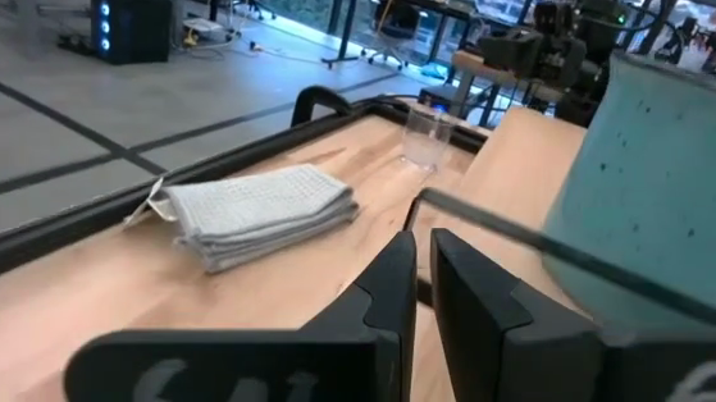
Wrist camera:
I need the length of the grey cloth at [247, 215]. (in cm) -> 17.4 centimeters
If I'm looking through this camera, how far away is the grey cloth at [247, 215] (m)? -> 0.382 meters
